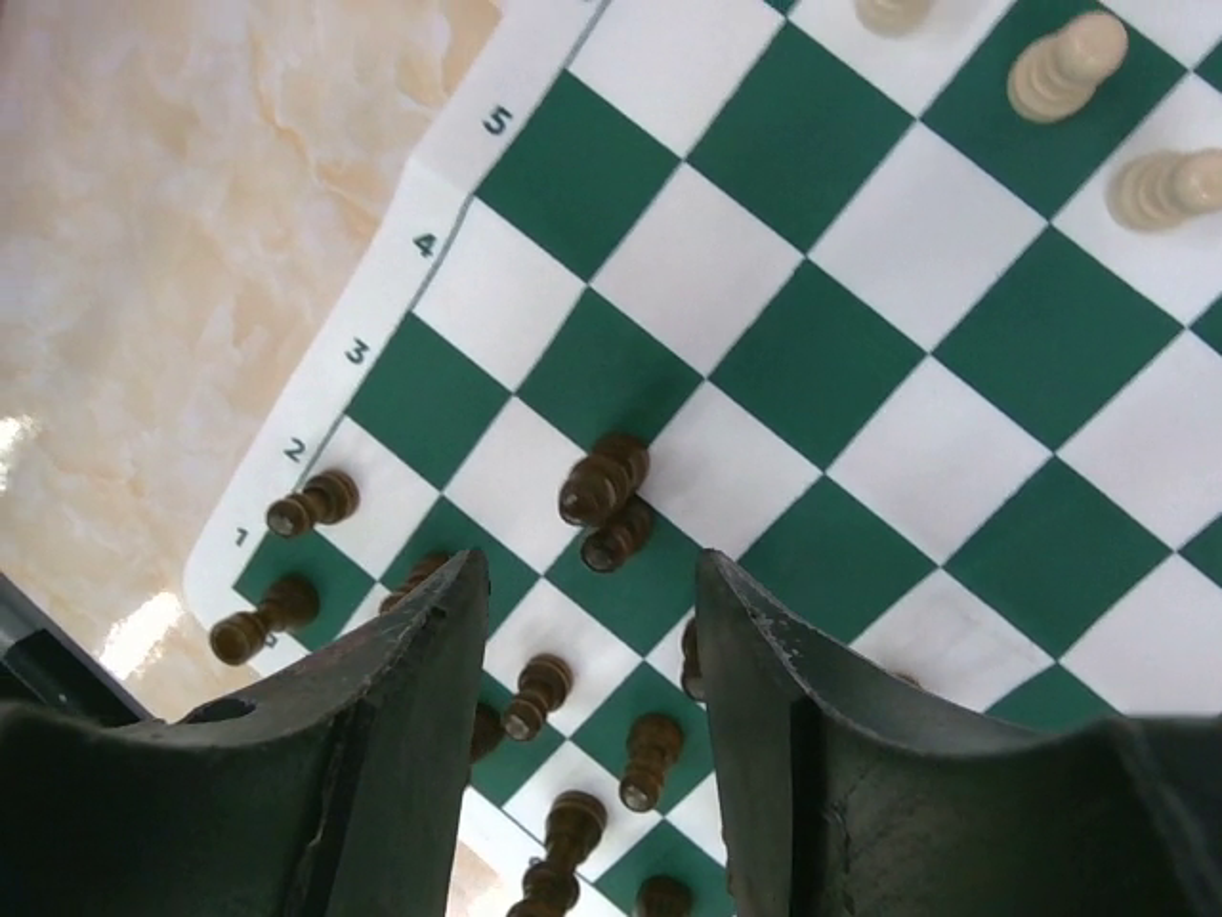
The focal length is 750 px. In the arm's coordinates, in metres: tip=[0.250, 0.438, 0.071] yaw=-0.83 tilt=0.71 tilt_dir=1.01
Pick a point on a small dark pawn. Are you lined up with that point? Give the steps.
Small dark pawn: at (329, 497)
Going straight down, the gripper lands at: (629, 518)
Offset right in the picture: about -0.088 m
Offset up in the picture: about -0.002 m
Picture right, in the arm's axes = (cos(yaw), sin(yaw)) = (cos(-0.83), sin(-0.83)) = (0.675, -0.738)
Picture up, in the arm's axes = (-sin(yaw), cos(yaw)) = (0.738, 0.675)
Move = offset right * picture right + offset up * picture up = -0.088 * (0.675, -0.738) + (-0.002) * (0.738, 0.675) = (-0.061, 0.064) m
Target = tip + move = (0.250, 0.438) + (-0.061, 0.064) = (0.189, 0.502) m
Distance to move = sqrt((-0.061)^2 + 0.064^2) = 0.088 m
Lined up (within 0.02 m)? 0.088 >= 0.02, so no
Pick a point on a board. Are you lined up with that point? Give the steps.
Board: at (770, 239)
Going straight down, the gripper lands at: (629, 518)
Offset right in the picture: about 0.031 m
Offset up in the picture: about 0.067 m
Picture right, in the arm's axes = (cos(yaw), sin(yaw)) = (cos(-0.83), sin(-0.83)) = (0.675, -0.738)
Picture up, in the arm's axes = (-sin(yaw), cos(yaw)) = (0.738, 0.675)
Move = offset right * picture right + offset up * picture up = 0.031 * (0.675, -0.738) + 0.067 * (0.738, 0.675) = (0.070, 0.022) m
Target = tip + move = (0.250, 0.438) + (0.070, 0.022) = (0.320, 0.460) m
Distance to move = sqrt(0.070^2 + 0.022^2) = 0.073 m
Lined up (within 0.02 m)? 0.073 >= 0.02, so no
